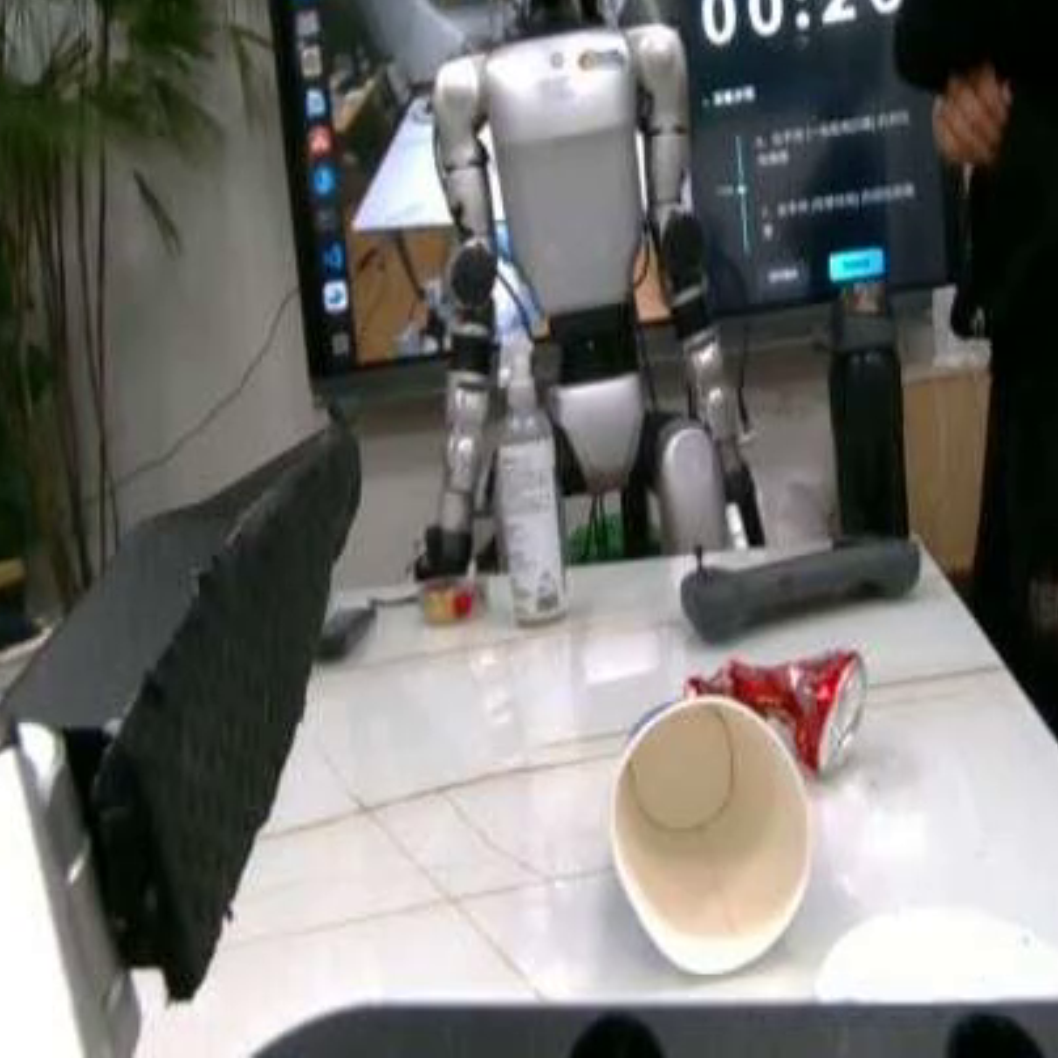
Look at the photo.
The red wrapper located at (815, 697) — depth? about 48.9cm
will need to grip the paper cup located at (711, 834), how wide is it about 8.9cm
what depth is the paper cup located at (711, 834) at about 39.1cm
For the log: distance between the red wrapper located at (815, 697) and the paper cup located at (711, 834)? about 12.3cm
